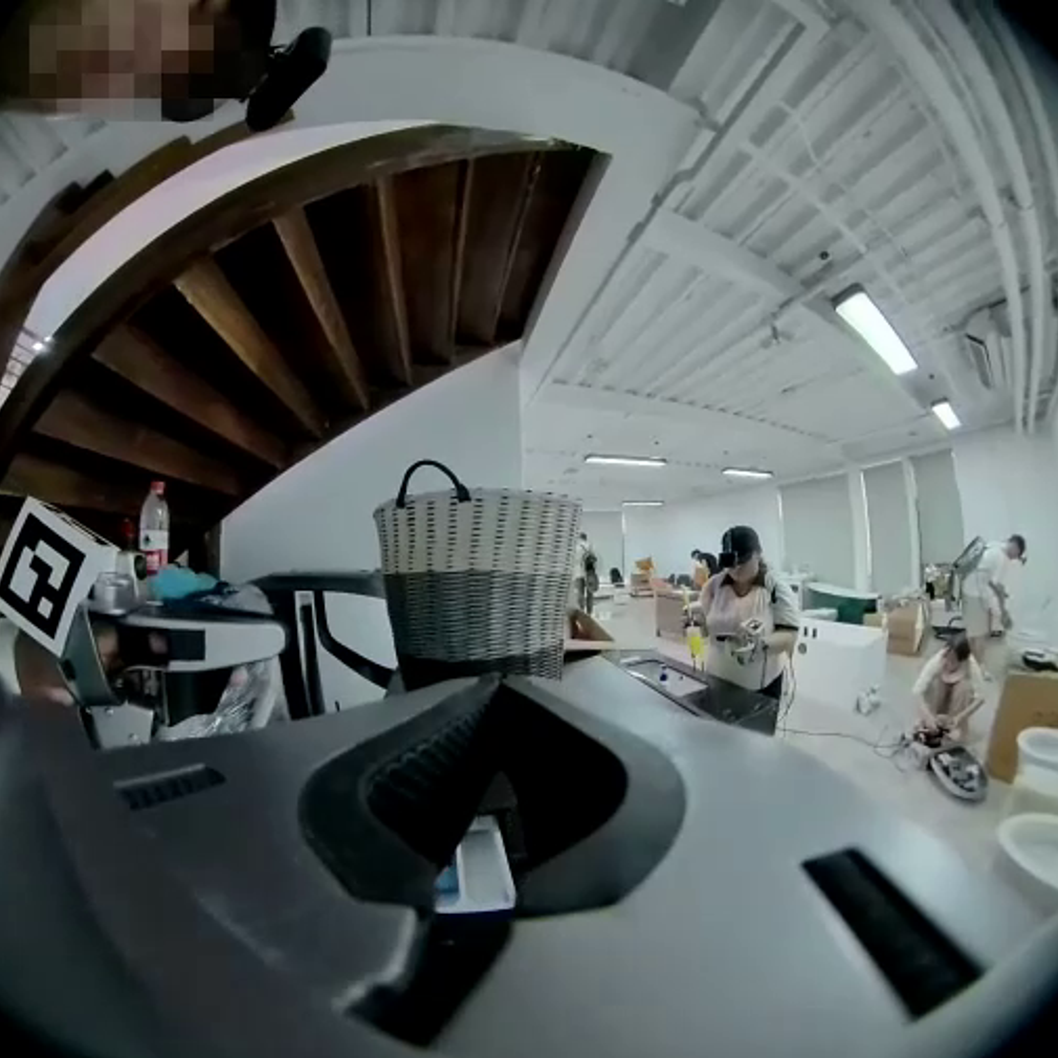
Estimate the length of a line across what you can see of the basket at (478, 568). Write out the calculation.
Actual span: about 34.6 cm
Edge pixels: (384, 577), (570, 563)
Span in pixels = sqrt((570 - 384)^2 + (577 - 563)^2) = 187 px
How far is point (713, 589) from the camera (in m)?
1.390
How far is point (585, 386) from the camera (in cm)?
268.7
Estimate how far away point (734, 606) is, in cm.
125.4
